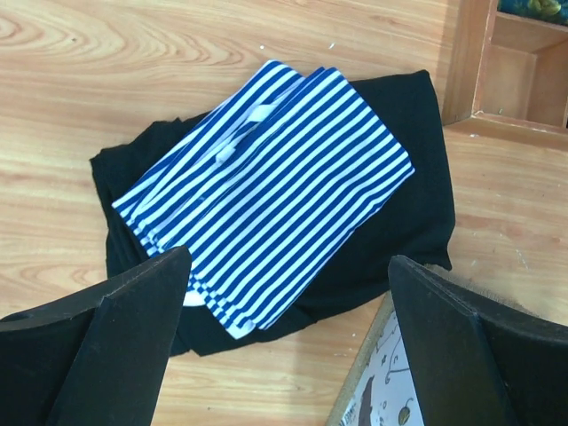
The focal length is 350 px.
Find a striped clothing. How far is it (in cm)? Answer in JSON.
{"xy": [269, 185], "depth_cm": 27.6}
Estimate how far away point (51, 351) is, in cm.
6.5
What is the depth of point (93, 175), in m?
0.28
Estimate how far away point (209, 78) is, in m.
0.31
